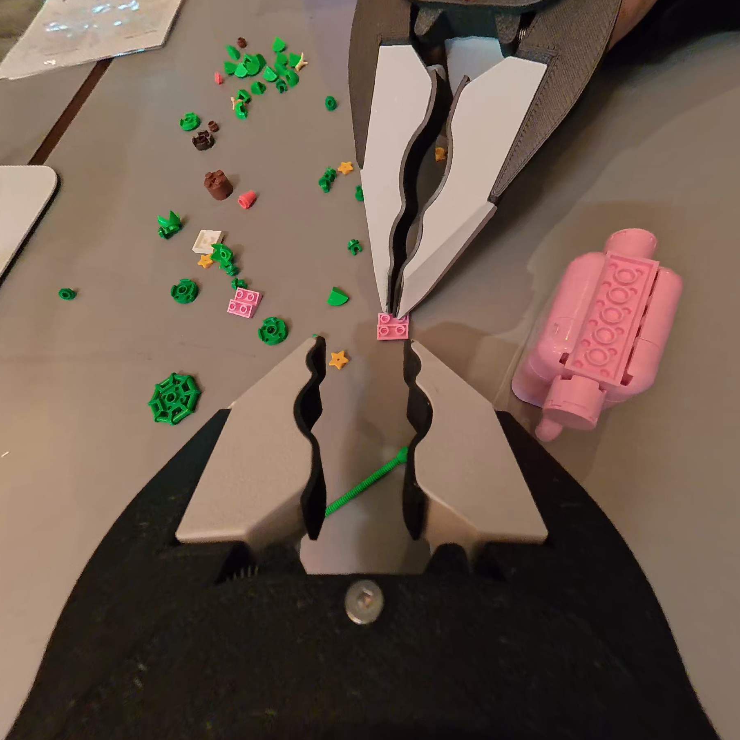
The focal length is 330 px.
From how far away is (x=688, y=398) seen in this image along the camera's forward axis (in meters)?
0.138

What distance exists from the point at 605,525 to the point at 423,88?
0.152m

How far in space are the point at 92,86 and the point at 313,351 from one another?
41.3 centimetres

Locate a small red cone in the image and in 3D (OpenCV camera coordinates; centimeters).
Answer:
(247, 198), at (-8.1, -11.3, 22.1)

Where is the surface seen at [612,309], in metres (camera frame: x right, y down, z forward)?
(0.082, -0.020, 0.111)

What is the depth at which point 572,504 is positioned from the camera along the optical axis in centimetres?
6.8

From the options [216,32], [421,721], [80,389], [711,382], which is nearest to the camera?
[421,721]

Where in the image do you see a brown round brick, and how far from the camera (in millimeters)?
(218,184), 224 millimeters

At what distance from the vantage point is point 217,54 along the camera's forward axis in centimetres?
29.9

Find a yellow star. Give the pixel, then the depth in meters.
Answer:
[338, 359], 0.172 meters

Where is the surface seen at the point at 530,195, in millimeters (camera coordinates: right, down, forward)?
(90, -97, 187)

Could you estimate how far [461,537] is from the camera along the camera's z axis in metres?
0.065

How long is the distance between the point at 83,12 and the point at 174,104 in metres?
0.250

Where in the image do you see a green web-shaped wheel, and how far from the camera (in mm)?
(174, 398), 180 mm

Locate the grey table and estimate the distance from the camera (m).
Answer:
(614,155), 0.185 m

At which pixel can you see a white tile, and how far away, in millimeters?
[207, 240], 218 millimeters

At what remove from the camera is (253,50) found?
0.954 feet

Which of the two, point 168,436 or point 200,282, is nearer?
point 168,436

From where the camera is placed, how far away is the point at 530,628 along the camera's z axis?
46mm

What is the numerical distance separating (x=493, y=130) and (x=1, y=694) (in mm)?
318

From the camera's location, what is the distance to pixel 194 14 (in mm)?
332

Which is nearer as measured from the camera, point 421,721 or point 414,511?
point 421,721

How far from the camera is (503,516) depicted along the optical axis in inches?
2.59
